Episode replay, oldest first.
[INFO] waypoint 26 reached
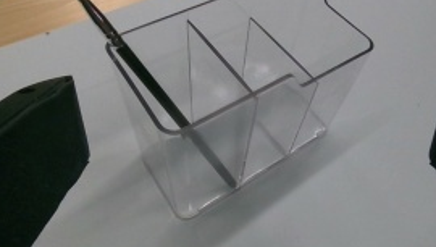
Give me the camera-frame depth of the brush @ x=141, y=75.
16.7 cm
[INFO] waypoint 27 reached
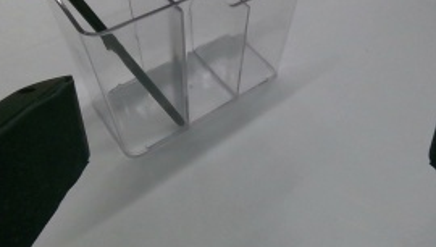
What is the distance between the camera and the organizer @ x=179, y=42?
16.9 cm
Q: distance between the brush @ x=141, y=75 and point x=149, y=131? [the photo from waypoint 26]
2.9 cm
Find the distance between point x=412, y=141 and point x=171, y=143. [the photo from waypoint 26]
20.2 cm
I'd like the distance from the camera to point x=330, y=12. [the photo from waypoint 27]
31.2 cm
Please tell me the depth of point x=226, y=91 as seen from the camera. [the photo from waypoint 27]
23.3 cm
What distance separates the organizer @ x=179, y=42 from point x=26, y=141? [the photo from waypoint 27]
10.9 cm
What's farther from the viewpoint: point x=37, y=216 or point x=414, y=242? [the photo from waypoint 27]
point x=414, y=242
